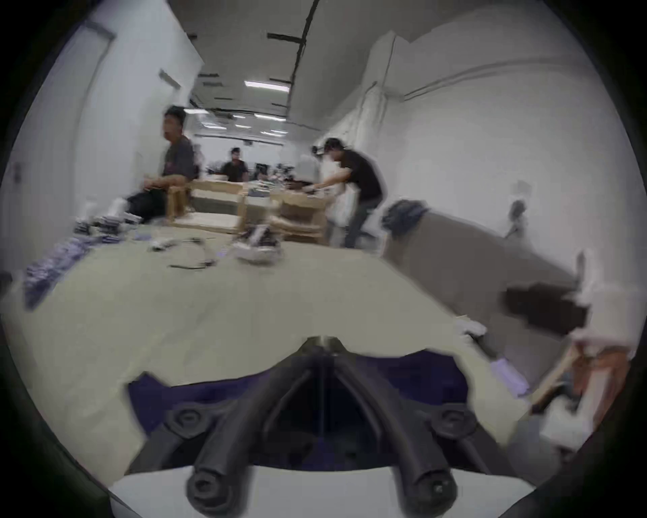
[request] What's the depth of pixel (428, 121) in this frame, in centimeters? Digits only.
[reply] 230.0
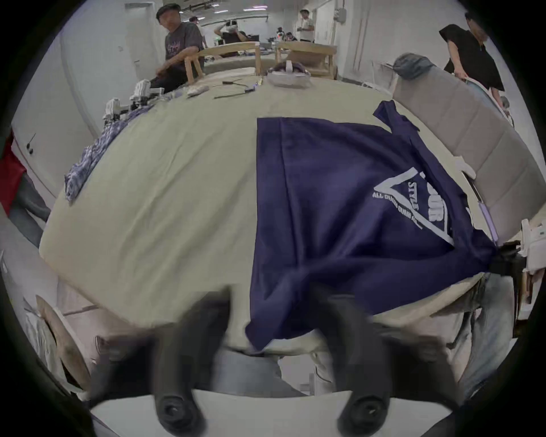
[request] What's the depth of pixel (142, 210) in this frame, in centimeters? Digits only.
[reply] 23.1
